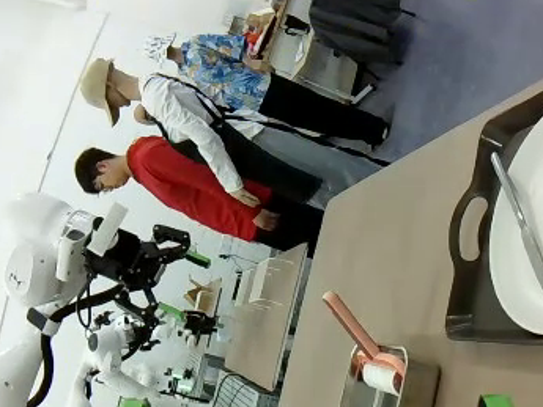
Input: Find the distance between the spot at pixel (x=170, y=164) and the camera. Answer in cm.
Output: Somewhere near 228.6 cm.
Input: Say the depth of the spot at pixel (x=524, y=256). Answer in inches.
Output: The spot at pixel (x=524, y=256) sits about 22.0 in away.
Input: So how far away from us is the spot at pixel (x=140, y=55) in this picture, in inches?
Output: Looks like 187.4 in.
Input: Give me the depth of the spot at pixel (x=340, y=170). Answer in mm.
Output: The spot at pixel (x=340, y=170) sits about 2295 mm away.
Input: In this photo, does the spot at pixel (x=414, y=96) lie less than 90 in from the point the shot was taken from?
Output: nope
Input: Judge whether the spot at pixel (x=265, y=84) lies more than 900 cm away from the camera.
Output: nope
